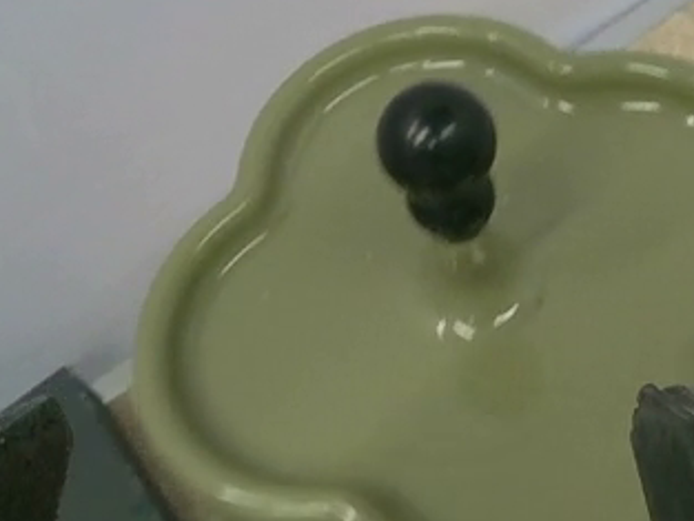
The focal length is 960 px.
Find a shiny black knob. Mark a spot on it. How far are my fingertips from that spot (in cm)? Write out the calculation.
Where the fingertips would meet: at (367, 408), depth ≈ 14.8 cm
Shiny black knob: at (433, 125), depth ≈ 22.3 cm
Forward = object depth - fingertip depth = 22.3 - 14.8 = 7.5 cm
Right of the fingertips ≈ 1.1 cm
Down from the fingertips ≈ -5.3 cm
Distance = √(forward² + right² + down²) = √(7.5² + 1.1² + (-5.3)²) = 9.2 cm
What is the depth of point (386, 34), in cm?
32.9
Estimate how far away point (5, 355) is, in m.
0.539
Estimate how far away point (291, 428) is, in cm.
26.9
